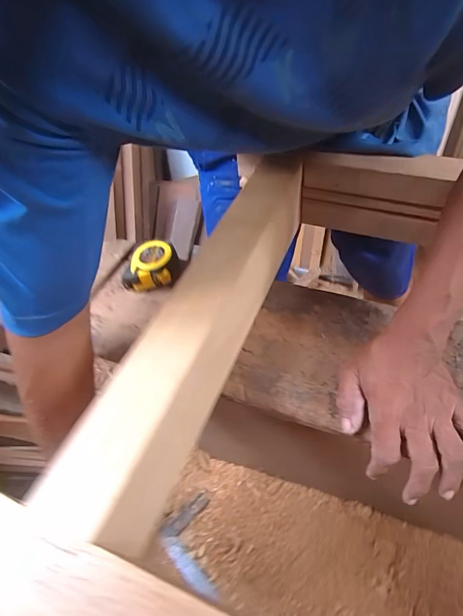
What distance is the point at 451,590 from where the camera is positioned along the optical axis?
56.3 centimetres

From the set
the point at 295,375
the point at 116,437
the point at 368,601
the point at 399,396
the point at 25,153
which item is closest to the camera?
the point at 25,153

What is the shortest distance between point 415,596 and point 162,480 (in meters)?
0.562

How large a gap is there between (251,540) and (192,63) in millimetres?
776

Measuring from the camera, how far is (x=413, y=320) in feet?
1.217

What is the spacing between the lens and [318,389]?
0.397 m

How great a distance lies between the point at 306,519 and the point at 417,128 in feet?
2.268

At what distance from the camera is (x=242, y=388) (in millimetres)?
400

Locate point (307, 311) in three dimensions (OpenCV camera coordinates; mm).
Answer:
(100, 5, 470)

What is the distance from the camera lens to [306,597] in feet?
2.038

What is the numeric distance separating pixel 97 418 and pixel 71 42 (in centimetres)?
24.4

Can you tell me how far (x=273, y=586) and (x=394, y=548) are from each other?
0.230 meters

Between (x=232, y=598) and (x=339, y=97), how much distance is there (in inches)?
31.62

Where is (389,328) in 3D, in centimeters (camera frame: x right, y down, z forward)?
(16.8, 2.2, 37.9)

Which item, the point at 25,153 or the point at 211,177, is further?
the point at 211,177

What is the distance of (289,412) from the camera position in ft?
1.254

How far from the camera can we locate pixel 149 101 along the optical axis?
25.4 cm

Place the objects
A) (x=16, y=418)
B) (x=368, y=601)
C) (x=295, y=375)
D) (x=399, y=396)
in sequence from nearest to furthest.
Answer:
(x=399, y=396) < (x=295, y=375) < (x=368, y=601) < (x=16, y=418)

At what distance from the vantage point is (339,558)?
0.630 meters

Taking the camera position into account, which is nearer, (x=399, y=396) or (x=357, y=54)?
(x=357, y=54)

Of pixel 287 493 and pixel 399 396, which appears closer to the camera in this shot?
pixel 399 396

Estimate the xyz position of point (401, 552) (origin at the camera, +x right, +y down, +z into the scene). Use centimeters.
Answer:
(29.9, 43.1, 61.2)

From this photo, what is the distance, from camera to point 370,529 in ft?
2.086
